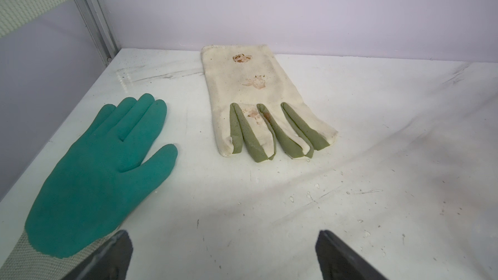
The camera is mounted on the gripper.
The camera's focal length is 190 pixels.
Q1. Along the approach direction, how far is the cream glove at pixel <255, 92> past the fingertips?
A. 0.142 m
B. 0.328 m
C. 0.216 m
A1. C

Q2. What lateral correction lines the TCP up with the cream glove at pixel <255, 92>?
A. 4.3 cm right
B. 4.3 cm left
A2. A

